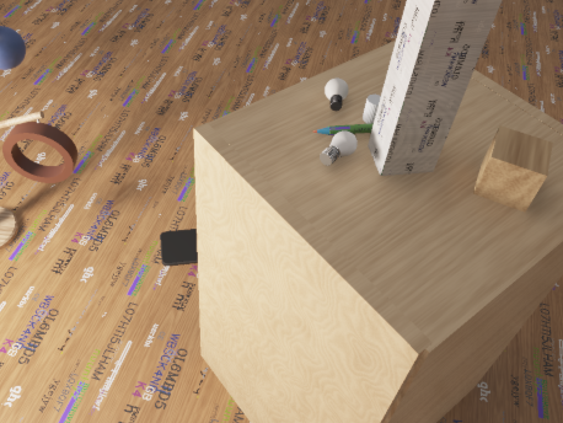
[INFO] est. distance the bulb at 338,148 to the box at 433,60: 5 inches.
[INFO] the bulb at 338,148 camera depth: 20 inches.
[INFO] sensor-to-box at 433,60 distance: 17 inches.
